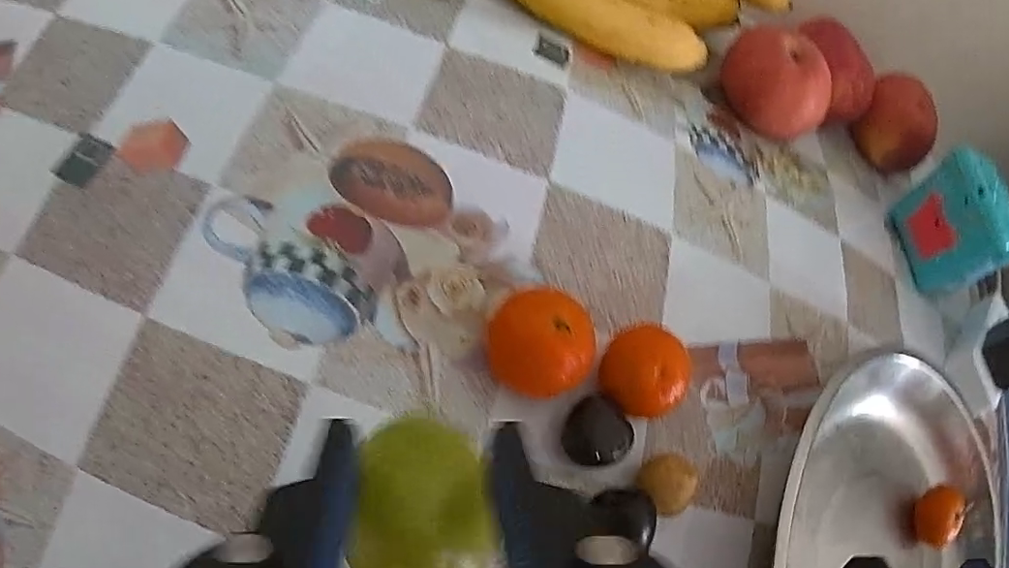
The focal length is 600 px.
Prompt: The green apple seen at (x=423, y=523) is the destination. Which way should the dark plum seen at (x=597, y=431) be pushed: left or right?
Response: left

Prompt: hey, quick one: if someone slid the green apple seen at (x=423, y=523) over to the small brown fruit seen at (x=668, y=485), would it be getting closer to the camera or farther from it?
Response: farther

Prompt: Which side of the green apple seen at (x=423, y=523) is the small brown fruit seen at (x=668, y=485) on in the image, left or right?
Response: right

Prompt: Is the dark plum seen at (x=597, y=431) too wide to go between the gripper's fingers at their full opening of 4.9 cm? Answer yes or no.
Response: No.

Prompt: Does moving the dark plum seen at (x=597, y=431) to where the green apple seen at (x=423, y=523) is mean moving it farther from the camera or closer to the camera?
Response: closer

